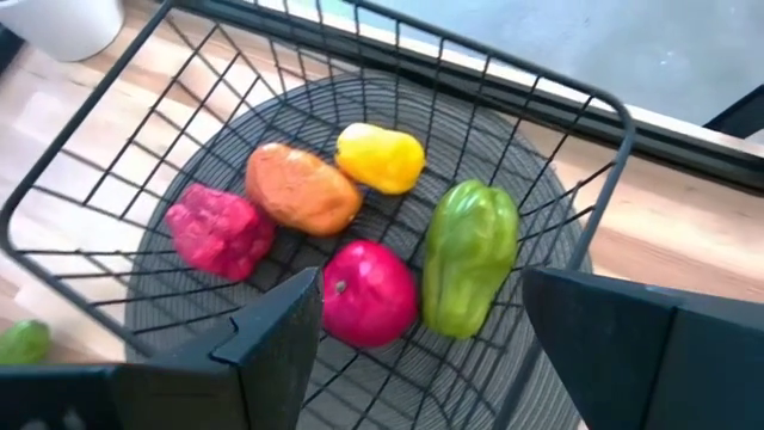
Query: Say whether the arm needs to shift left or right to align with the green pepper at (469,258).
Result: right
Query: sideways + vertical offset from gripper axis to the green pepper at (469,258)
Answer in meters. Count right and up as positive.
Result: [0.038, -0.052]
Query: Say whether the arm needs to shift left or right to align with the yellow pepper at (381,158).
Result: left
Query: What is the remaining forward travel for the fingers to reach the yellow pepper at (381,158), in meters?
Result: 0.181
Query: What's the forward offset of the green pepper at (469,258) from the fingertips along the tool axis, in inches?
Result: 4.6
